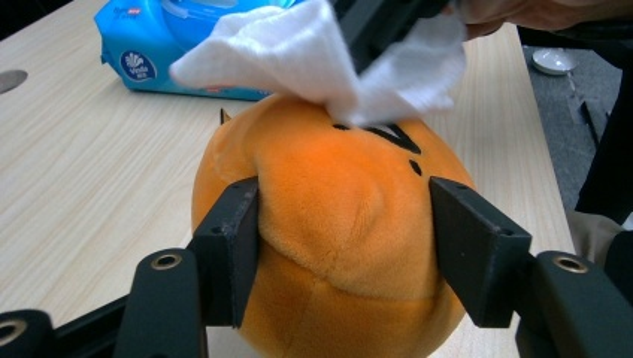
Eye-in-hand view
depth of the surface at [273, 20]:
0.08m
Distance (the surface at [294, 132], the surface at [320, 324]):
0.05m
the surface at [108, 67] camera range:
0.34m
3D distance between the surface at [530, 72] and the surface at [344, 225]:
1.63m
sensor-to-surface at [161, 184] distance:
0.23m
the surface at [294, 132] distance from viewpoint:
0.09m
